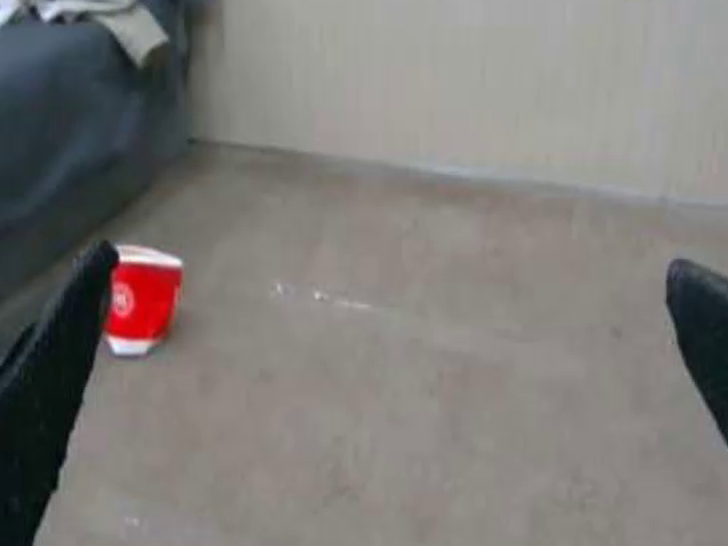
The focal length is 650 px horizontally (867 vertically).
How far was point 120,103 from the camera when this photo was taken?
1131mm

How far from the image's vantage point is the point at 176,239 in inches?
45.48

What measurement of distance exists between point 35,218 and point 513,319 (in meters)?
0.750

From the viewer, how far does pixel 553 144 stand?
125.7cm

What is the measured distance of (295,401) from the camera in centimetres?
83.4

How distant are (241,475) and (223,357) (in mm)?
197

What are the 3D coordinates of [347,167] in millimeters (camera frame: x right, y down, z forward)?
(-35, -163, 1364)

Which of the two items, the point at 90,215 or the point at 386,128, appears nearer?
the point at 90,215

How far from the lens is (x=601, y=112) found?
1213 mm

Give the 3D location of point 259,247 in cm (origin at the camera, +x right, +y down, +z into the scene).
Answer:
(-18.2, -3.2, 113.3)

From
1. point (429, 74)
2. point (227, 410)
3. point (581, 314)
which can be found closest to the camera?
point (227, 410)

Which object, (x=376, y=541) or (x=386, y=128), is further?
(x=386, y=128)

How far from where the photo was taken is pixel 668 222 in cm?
117.2

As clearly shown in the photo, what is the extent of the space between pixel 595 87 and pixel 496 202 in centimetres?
23.2

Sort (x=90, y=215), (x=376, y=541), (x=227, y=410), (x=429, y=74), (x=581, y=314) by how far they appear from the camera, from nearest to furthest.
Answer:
(x=376, y=541) < (x=227, y=410) < (x=581, y=314) < (x=90, y=215) < (x=429, y=74)

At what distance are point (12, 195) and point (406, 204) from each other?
66.4 cm

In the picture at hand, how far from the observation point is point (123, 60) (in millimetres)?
1131

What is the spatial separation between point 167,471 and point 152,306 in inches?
8.56

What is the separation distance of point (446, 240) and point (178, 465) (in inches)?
22.24

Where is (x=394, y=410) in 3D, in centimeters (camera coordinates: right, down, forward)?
(3.7, 13.0, 81.9)

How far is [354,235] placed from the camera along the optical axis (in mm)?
1152

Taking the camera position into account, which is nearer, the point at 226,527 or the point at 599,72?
the point at 226,527

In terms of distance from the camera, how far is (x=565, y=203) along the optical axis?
4.045 feet
